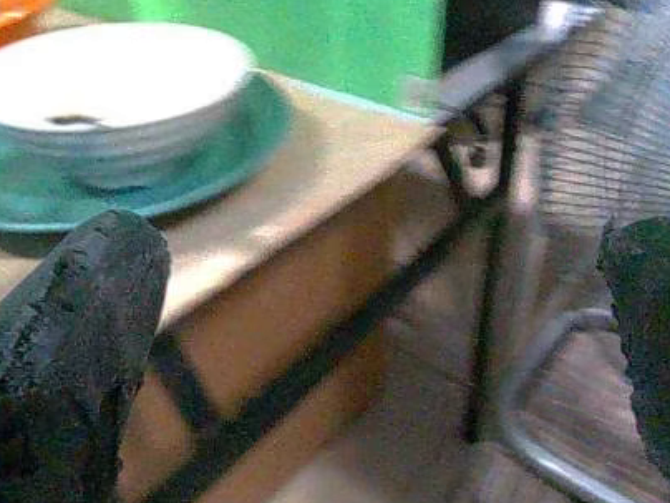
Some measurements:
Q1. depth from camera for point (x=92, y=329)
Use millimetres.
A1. That's 75 mm.

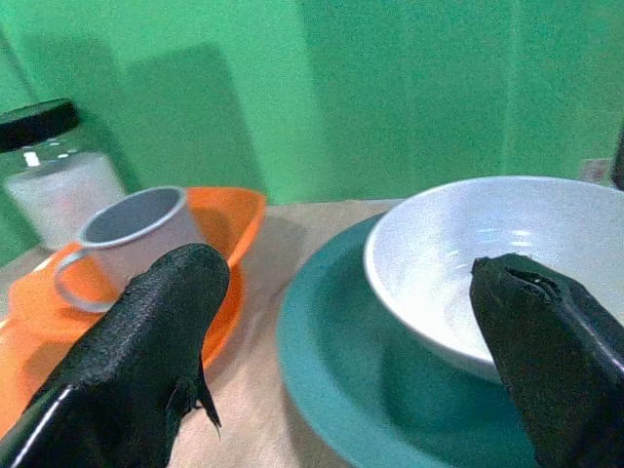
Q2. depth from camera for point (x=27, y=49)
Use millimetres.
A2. That's 408 mm.

